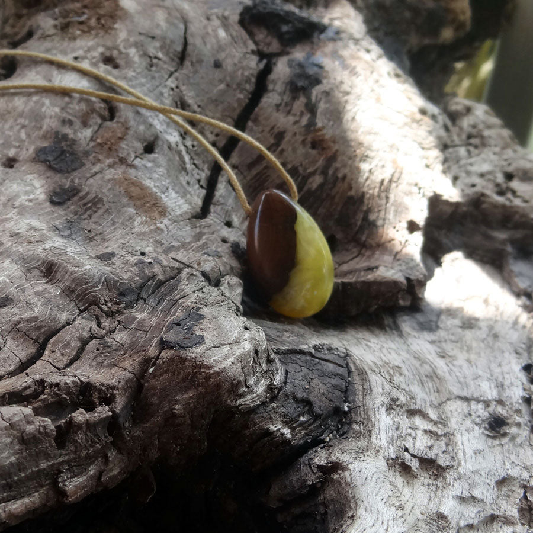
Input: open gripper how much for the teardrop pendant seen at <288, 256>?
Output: 18mm
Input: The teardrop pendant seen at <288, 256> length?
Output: 29mm
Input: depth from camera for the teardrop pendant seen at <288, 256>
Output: 161mm
